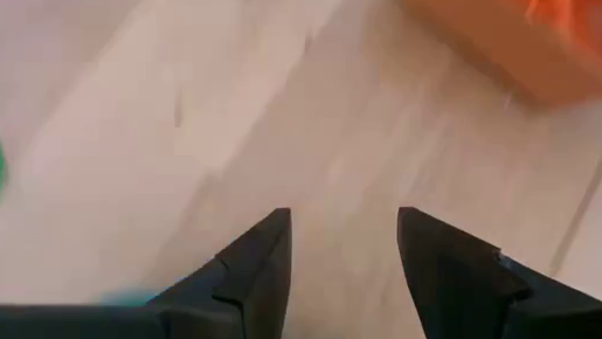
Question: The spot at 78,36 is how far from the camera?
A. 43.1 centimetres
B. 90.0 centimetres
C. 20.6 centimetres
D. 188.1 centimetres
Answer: C.

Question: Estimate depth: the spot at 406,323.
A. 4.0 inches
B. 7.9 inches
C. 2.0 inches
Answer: B.

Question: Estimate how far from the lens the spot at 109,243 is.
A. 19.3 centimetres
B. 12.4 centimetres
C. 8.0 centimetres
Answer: A.

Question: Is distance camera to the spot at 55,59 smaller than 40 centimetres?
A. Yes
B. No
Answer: A.

